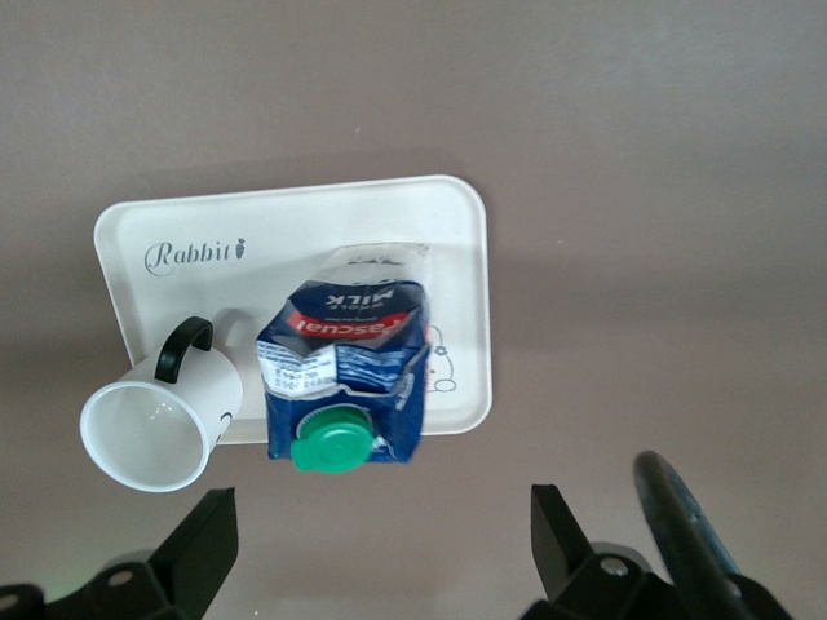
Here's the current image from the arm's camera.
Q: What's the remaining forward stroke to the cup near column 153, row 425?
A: 23.8 cm.
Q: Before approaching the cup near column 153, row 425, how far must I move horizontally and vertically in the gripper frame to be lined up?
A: It's 20.2 cm left and 6.1 cm down.
